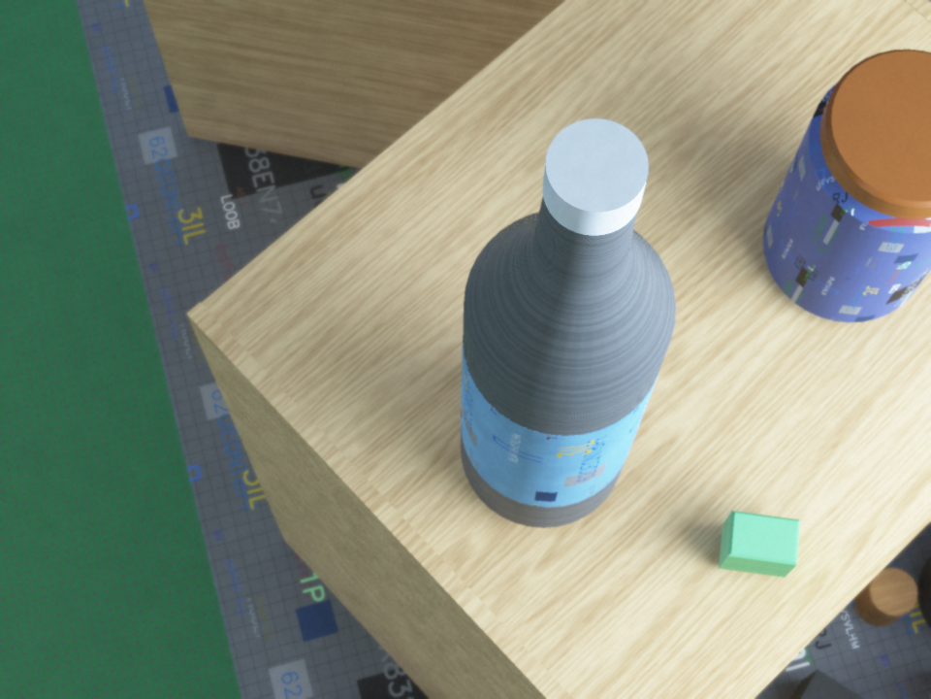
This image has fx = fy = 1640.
Prompt: depth of pixel 271,425
Give it in feet. Roughly is fine. Just the number.
Response: 3

Prompt: What depth would a depth sensor at the camera report for the cylinder at 886,597, in feet? Roughly is fine. Just the number.
Response: 4

Prompt: Could you estimate how much farther pixel 268,95 is from the camera than the bottle at 563,335, in feet? Roughly is fine. Just the number.
Response: 2

Prompt: the depth at pixel 282,122, in feet? Roughly is fine. Just the number.
Response: 4

Prompt: Compute the depth of pixel 424,683 in camera coordinates. Give it in feet. Roughly is fine. Just the number.
Response: 4

